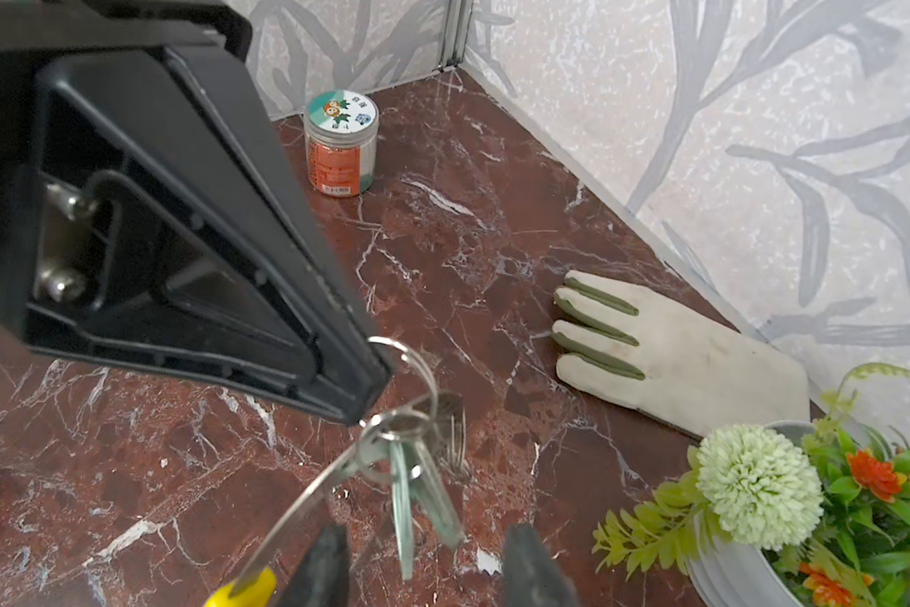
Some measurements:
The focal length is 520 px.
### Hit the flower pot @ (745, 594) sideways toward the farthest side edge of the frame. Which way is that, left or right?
left

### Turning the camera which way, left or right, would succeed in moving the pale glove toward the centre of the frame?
right

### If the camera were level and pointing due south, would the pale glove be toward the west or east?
west

